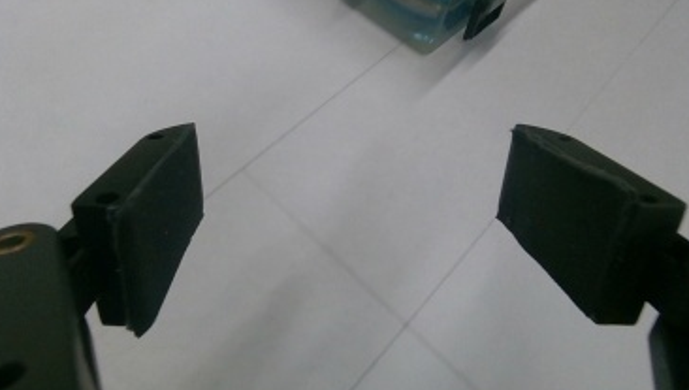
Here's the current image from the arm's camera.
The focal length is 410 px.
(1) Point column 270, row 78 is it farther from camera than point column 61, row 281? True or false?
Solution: true
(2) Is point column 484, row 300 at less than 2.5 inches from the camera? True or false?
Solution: false
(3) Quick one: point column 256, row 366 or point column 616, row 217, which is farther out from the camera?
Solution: point column 256, row 366
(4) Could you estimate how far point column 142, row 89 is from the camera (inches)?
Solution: 7.6
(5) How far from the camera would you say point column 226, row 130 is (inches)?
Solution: 7.3
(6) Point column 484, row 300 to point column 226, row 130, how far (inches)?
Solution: 5.2
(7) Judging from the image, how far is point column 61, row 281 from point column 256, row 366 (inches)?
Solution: 3.8
